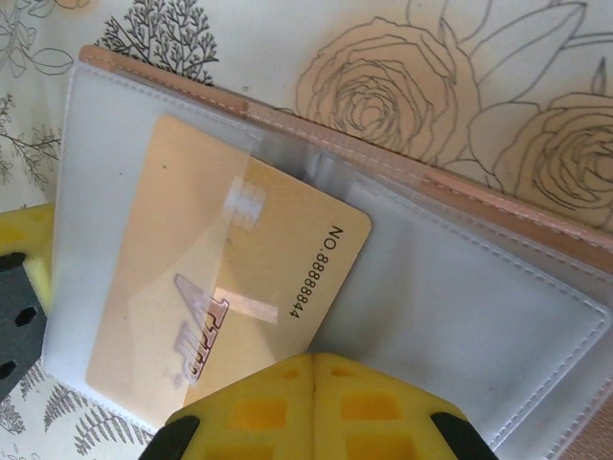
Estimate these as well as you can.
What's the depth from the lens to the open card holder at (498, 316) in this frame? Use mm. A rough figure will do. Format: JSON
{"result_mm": 76}
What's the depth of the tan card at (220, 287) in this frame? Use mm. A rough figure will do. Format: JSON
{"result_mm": 97}
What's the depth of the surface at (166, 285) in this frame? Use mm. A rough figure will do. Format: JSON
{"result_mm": 102}
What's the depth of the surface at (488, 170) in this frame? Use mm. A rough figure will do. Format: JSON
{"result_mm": 75}
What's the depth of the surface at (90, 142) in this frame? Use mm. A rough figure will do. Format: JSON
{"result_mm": 103}
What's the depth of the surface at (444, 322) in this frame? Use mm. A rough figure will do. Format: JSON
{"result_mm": 81}
